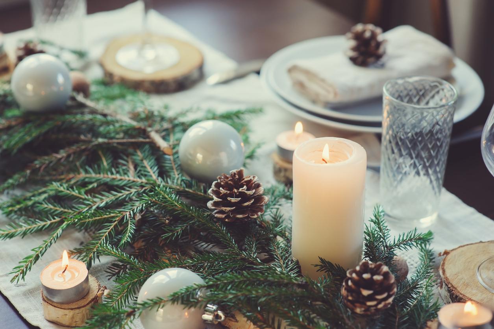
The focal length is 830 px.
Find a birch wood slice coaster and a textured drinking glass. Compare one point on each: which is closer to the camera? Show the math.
Birch wood slice coaster: at (158, 77), depth ~ 101.4 cm
Textured drinking glass: at (414, 146), depth ~ 75.2 cm
Compare the depths: 75.2 < 101.4
Closer: textured drinking glass
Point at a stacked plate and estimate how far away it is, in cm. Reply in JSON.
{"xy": [352, 110], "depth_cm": 91.8}
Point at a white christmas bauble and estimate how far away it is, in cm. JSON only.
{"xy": [210, 150], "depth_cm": 75.0}
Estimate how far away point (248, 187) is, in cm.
70.1
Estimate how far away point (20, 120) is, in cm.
86.4
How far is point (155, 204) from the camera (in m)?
0.720
